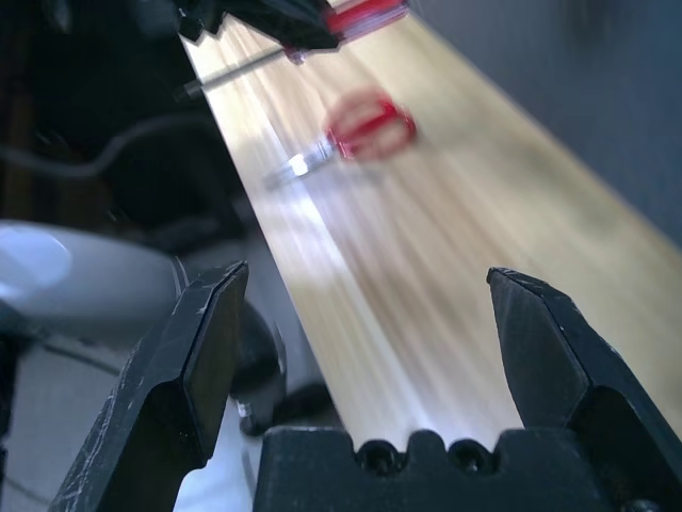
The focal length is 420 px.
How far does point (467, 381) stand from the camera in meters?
0.298

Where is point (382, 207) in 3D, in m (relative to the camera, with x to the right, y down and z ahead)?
(0.043, -0.043, 0.390)

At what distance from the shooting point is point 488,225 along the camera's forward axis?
36.6 centimetres

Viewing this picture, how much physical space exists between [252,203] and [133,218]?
828mm

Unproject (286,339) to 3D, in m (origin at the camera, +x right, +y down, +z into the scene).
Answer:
(-0.114, 0.199, 0.987)

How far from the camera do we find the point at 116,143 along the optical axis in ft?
2.923

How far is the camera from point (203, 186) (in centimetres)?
95.1

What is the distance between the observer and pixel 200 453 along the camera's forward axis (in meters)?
0.089

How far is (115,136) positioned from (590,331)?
97.1cm

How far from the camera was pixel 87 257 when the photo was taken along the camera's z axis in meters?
0.355

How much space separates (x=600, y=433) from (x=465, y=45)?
49.8 cm

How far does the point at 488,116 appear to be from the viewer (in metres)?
0.441

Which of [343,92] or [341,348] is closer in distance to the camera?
[341,348]

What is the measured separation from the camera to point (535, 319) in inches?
3.91

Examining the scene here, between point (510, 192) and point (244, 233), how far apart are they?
869 mm

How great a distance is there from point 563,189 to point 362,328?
22.2 cm

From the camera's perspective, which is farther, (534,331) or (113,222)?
(113,222)

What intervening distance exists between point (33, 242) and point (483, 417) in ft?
1.194

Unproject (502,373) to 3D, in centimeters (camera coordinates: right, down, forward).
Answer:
(11.9, 8.5, 29.8)

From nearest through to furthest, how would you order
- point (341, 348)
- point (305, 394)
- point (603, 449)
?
point (603, 449), point (341, 348), point (305, 394)

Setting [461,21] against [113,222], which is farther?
[113,222]

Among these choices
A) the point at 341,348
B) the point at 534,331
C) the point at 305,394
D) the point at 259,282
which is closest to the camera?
the point at 534,331

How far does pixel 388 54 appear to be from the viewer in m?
0.524
